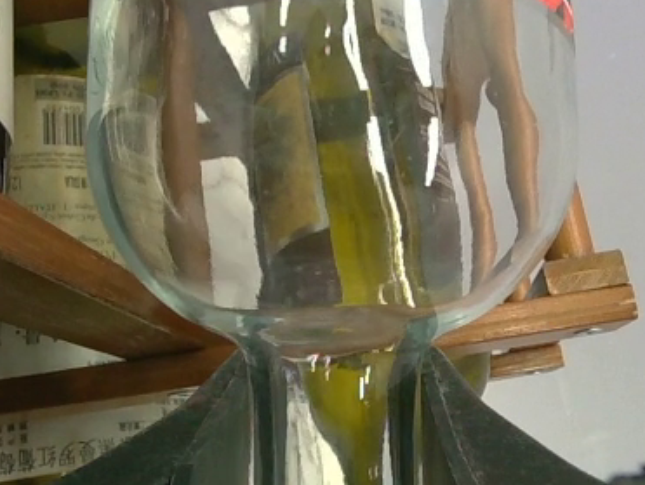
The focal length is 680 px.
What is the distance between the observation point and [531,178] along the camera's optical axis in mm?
111

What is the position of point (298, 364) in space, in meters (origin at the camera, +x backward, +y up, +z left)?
(-0.116, -0.021, 0.004)

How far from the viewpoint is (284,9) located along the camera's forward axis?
9.7cm

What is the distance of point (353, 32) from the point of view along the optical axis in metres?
0.097

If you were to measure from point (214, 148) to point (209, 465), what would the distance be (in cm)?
4.5

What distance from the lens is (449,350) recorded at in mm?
165

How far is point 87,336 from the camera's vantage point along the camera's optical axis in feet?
0.449

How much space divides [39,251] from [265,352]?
0.039 m

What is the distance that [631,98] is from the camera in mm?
336

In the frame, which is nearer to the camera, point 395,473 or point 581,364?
point 395,473

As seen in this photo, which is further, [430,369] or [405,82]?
[430,369]

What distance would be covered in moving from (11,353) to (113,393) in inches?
1.11

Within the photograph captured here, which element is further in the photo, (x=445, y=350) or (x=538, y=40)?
(x=445, y=350)

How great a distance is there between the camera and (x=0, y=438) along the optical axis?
18.8 centimetres

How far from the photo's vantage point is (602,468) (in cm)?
34.7

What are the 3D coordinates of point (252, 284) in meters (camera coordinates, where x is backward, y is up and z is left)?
(-0.105, -0.006, 0.010)

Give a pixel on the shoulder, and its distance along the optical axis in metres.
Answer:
(331, 166), 0.099 metres

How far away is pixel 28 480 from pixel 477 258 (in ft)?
0.475
